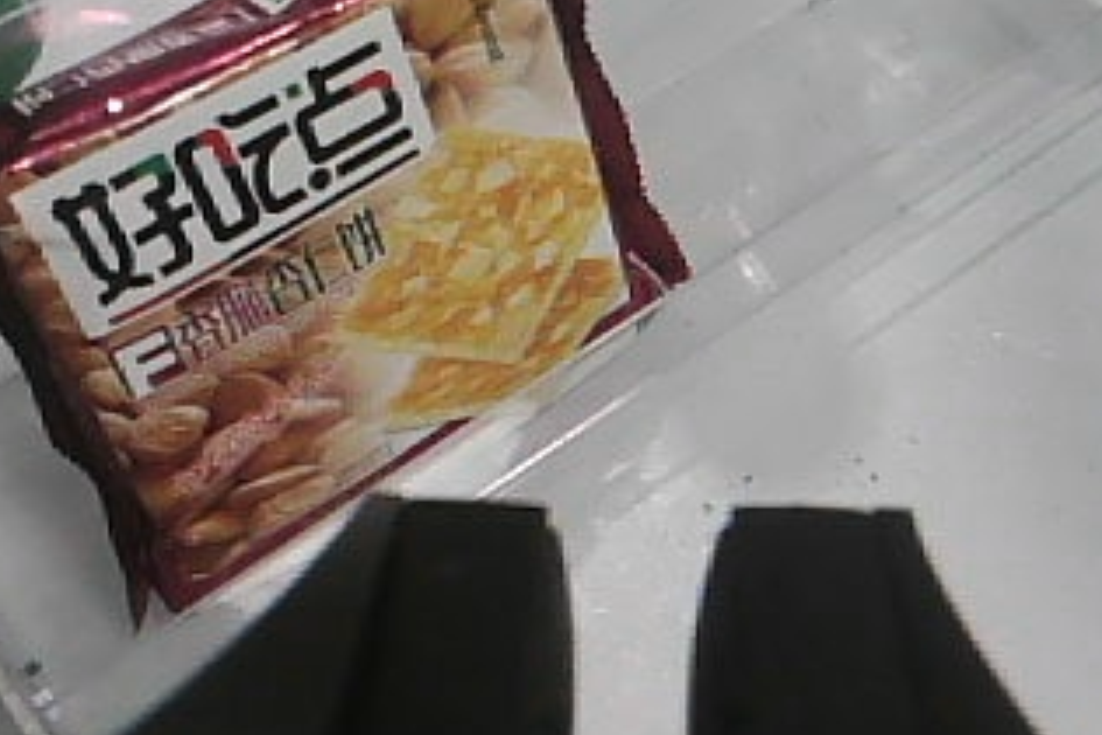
Checking: how far is the dark red snack bag from my camera right now, in cm?
approximately 33.8 centimetres
Confirm or deny: the dark red snack bag is wider than 30 centimetres. (Y/N)
N
